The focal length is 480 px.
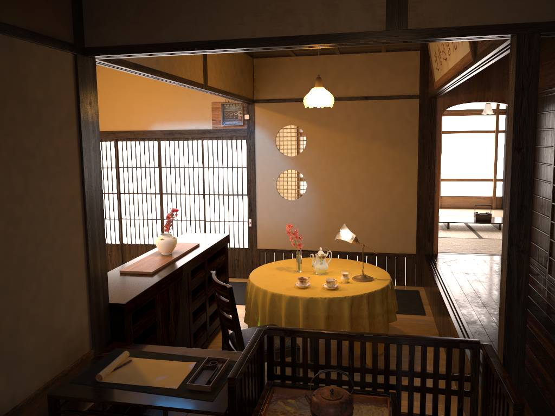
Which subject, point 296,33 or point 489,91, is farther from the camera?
point 489,91

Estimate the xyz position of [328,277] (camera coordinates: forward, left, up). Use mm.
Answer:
(4422, -466, -764)

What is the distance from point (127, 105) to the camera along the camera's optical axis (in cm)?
686

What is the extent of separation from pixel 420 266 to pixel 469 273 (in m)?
0.96

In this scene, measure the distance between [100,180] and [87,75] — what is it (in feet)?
2.00

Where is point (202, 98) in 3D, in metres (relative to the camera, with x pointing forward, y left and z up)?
(6.62, 1.03, 1.32)

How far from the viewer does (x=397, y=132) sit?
6.16 meters

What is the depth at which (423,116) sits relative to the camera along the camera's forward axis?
6.07m

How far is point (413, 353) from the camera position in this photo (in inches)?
98.0

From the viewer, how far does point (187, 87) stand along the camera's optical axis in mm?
4381

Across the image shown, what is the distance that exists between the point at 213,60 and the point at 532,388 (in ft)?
12.7

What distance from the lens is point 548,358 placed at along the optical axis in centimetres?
330

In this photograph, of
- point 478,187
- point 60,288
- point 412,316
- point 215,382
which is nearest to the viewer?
point 215,382

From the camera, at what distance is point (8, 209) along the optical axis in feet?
7.10

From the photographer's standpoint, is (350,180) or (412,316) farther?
(350,180)

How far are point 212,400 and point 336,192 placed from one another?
14.6ft

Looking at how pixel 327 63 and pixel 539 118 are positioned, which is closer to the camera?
pixel 539 118

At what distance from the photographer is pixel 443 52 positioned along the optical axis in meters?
4.33

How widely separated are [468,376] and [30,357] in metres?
2.17

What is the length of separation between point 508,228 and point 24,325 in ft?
7.80

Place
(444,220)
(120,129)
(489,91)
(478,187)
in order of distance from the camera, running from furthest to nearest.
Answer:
(478,187)
(444,220)
(120,129)
(489,91)

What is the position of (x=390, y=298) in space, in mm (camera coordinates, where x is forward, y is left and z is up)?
(4192, -986, -913)

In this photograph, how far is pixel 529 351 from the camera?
3.42m
